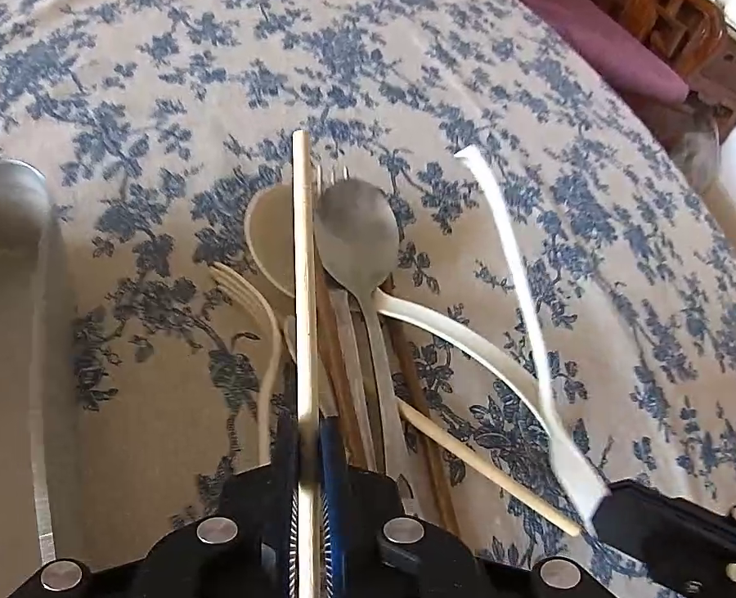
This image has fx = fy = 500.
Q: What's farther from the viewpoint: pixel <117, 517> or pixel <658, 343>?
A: pixel <658, 343>
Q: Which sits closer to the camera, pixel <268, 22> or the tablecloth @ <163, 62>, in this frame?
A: tablecloth @ <163, 62>
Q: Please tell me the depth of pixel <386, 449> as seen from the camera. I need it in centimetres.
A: 18.4
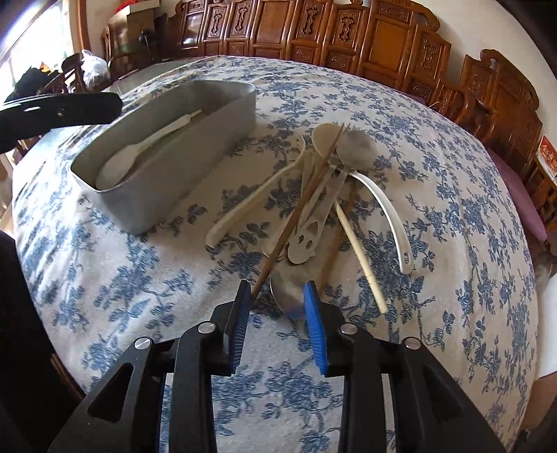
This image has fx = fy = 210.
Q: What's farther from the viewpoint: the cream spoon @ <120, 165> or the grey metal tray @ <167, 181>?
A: cream spoon
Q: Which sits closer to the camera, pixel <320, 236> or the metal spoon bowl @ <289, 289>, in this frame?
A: metal spoon bowl @ <289, 289>
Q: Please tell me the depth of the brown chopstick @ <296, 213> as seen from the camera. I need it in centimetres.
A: 16.3
